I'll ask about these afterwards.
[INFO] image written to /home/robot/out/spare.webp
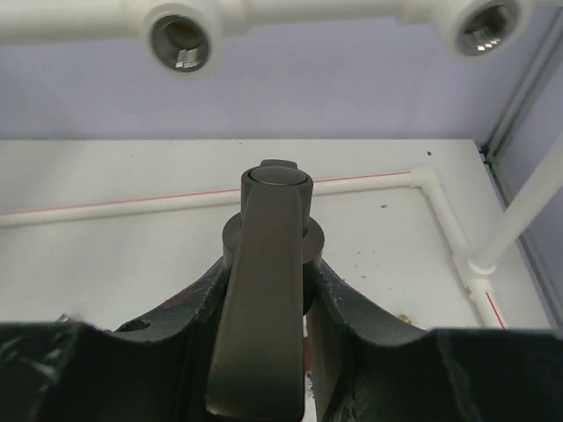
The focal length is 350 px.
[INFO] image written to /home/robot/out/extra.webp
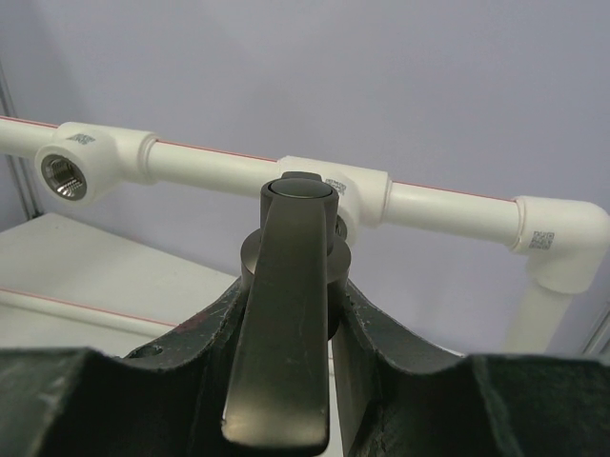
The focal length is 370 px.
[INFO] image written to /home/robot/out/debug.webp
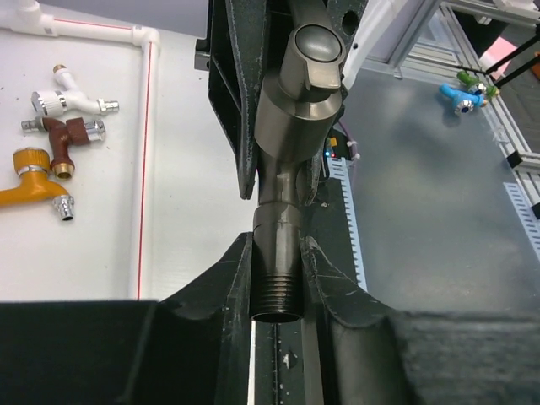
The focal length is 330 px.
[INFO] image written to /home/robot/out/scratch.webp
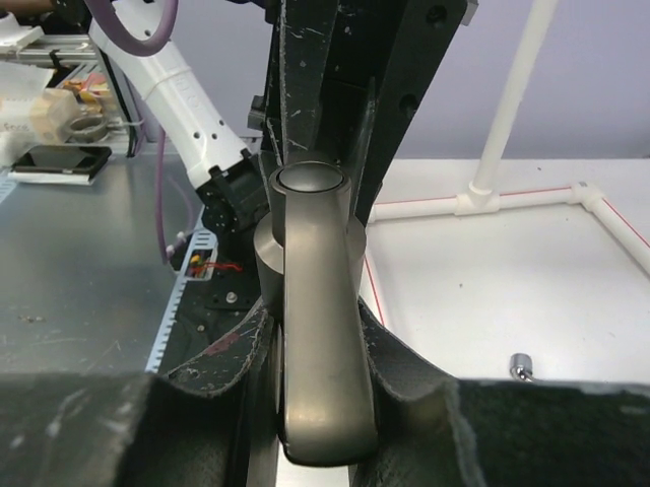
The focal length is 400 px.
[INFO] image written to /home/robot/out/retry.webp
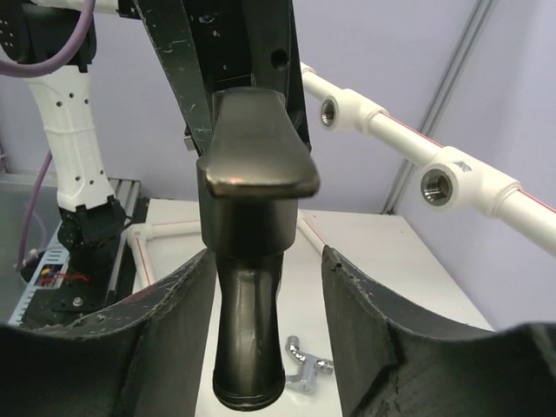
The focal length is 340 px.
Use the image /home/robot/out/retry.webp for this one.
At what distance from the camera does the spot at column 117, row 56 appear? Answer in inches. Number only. 26.9
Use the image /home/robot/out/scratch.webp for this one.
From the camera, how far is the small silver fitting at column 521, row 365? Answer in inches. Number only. 16.6
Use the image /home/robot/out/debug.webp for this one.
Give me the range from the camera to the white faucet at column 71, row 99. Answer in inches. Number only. 19.0
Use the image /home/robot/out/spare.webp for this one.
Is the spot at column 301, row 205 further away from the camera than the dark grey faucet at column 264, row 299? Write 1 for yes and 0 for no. 1
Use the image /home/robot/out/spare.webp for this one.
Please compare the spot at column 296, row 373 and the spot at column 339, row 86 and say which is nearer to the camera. spot at column 296, row 373
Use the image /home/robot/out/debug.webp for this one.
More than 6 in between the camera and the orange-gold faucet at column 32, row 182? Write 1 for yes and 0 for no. 1
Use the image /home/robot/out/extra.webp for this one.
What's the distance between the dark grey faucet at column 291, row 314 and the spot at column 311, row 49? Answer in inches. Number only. 20.6
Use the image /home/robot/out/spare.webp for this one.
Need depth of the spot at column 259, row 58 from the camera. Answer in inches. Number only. 23.1
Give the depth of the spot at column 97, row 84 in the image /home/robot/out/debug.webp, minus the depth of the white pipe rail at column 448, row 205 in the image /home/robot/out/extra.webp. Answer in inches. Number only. 13.2
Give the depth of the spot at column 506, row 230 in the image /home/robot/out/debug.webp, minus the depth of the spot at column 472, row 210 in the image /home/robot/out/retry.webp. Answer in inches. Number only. -7.7
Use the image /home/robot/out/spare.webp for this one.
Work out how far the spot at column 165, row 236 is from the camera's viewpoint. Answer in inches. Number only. 22.2
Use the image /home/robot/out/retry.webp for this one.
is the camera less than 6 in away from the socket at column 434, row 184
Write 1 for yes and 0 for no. 0
